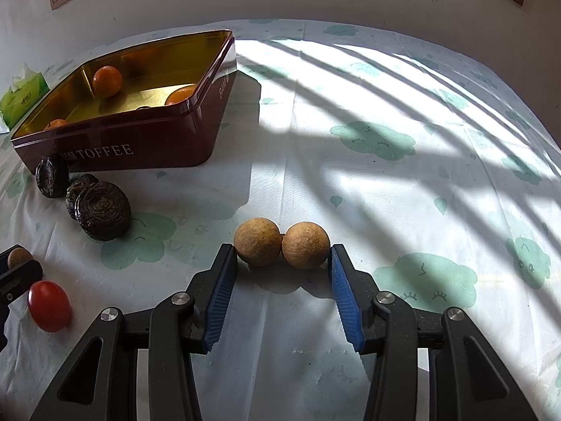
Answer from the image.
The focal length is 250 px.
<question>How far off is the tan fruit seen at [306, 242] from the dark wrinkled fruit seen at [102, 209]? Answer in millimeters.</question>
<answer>~120 millimeters</answer>
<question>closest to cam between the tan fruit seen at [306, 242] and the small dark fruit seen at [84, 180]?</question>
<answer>the tan fruit</answer>
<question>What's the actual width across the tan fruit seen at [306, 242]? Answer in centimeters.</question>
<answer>~2.2 centimeters</answer>
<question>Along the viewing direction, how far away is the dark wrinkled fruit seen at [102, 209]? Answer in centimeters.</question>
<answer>~12.0 centimeters</answer>
